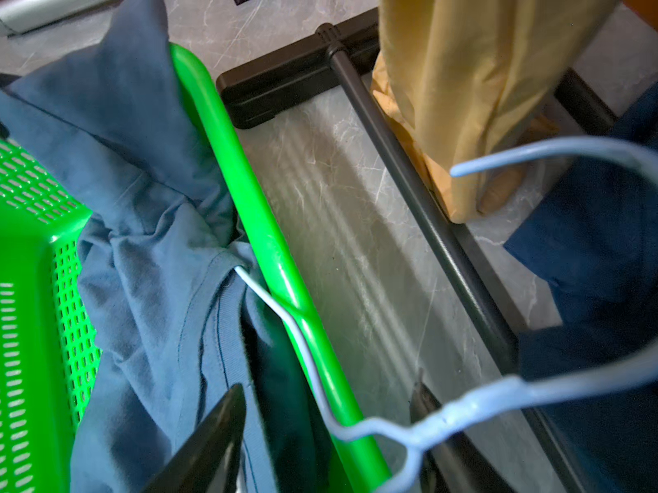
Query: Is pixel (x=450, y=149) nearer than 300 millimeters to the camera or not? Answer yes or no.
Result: Yes.
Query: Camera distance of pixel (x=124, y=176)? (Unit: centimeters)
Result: 20
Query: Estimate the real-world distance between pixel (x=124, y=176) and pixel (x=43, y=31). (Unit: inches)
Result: 14
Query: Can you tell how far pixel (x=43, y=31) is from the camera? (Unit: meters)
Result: 0.36
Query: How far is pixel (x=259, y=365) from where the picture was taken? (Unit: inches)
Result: 6
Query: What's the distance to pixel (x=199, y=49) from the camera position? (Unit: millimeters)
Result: 319
